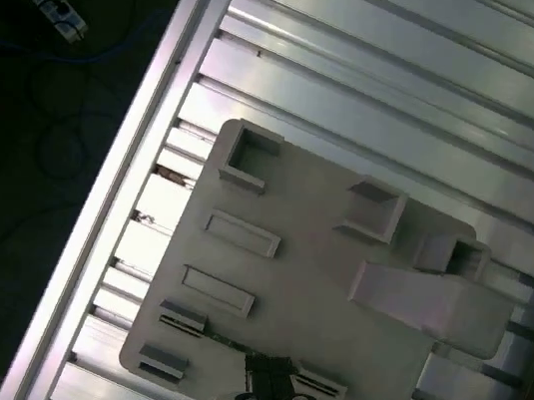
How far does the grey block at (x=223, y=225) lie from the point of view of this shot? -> about 29.2 cm
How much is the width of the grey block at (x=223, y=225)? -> about 1.9 cm
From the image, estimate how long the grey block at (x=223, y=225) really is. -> about 5.3 cm
